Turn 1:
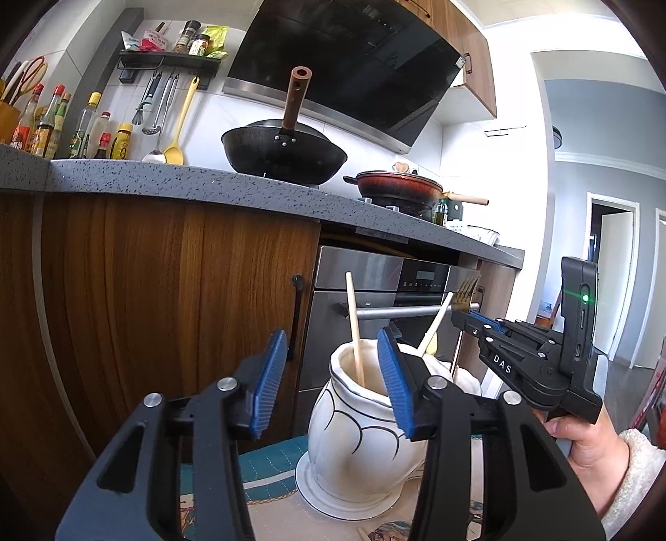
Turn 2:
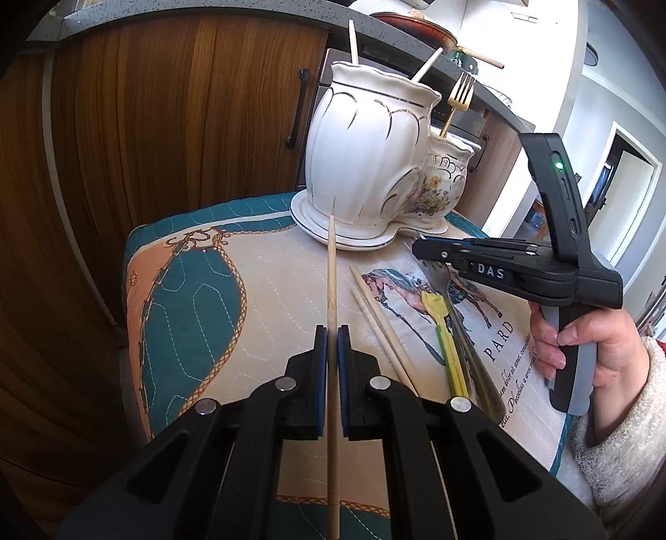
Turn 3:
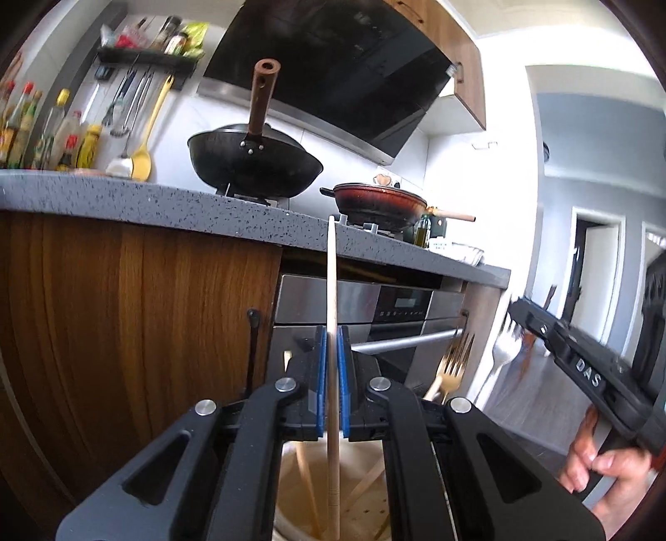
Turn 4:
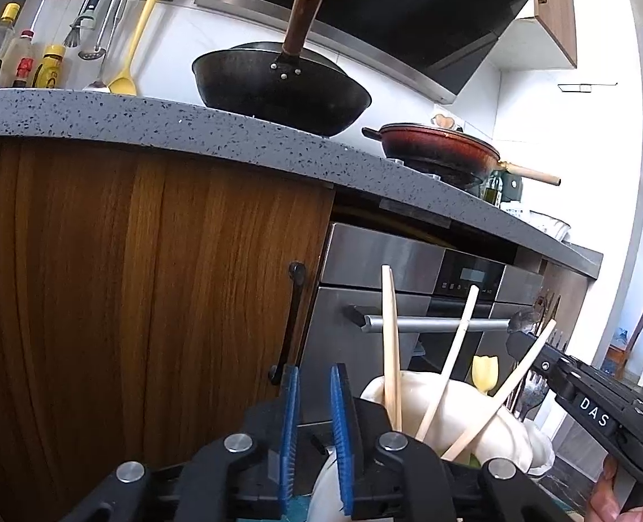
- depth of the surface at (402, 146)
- around 80.2 cm
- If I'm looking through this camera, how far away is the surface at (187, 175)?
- around 31.0 cm
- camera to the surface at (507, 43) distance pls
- around 102.9 cm
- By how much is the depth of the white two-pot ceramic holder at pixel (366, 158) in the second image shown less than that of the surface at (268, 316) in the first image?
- 24.9 cm
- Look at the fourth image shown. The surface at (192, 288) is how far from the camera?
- around 34.0 cm
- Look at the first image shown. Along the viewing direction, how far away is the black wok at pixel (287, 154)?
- around 54.6 cm
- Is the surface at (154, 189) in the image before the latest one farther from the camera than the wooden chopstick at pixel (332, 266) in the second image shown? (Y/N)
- Y
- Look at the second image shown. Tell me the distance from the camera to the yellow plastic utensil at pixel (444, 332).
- around 17.5 cm
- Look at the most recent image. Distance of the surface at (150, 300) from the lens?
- around 32.1 cm
